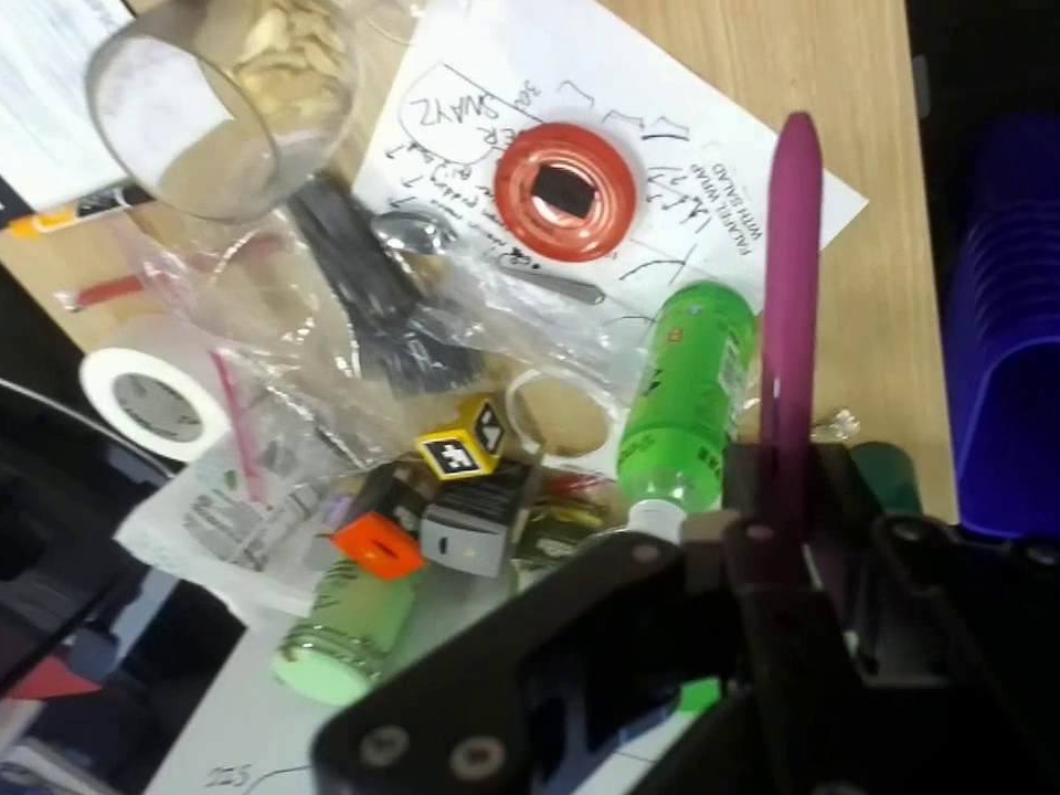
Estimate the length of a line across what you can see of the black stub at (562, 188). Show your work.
Real size ≈ 4.1 cm
Edge pixels: (535, 175), (592, 203)
Apparent size = √((592 - 535)² + (203 - 175)²) = 64 px
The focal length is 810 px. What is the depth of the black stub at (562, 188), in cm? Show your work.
Depth = focal length · real size / apparent size = 810 · 4.1 / 64 = 51.9 cm
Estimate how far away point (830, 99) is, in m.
0.471
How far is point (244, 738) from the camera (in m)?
0.722
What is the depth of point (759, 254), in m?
0.551
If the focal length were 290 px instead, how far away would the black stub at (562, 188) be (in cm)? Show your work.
Depth = focal length · real size / apparent size = 290 · 4.1 / 64 = 18.6 cm
